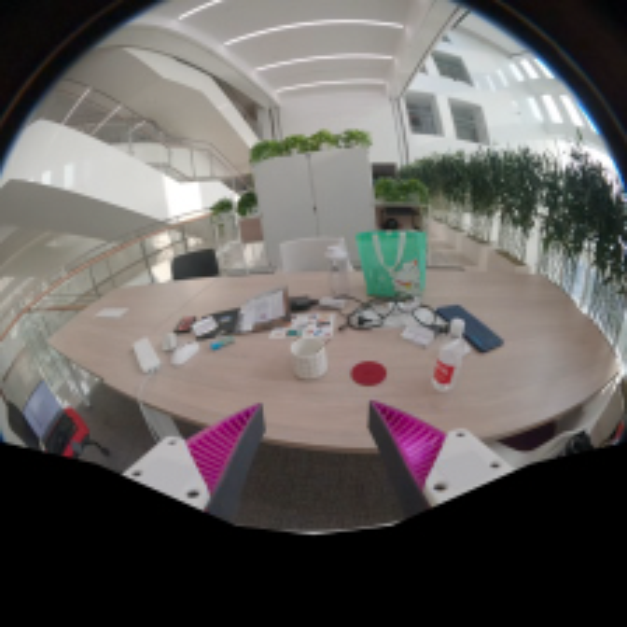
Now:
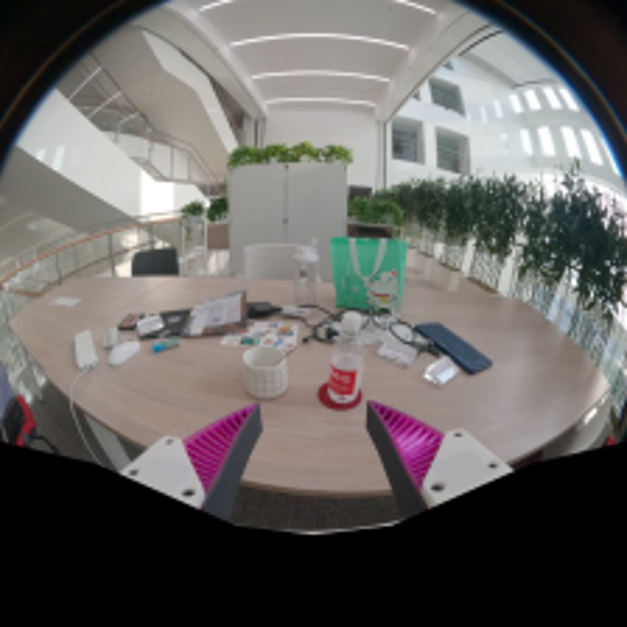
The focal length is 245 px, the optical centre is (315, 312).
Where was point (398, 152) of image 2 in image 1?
[417, 125]
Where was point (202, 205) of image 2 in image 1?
[231, 201]
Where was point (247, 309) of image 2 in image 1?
[289, 304]
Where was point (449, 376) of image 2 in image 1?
[461, 355]
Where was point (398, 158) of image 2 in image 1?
[417, 131]
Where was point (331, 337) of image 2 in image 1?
[362, 324]
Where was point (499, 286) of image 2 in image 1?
[526, 258]
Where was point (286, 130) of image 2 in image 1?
[302, 115]
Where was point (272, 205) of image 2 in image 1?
[300, 194]
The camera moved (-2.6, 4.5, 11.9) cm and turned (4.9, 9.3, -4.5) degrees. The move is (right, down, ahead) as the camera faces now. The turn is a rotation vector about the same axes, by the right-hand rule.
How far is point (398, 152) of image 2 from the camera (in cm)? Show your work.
Same point in image 1: (417, 125)
Lens distortion: too large to triangulate
Depth: about 541.4 cm
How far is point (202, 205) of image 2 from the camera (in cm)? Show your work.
Same point in image 1: (231, 201)
Lens distortion: too large to triangulate
Depth: about 289.6 cm
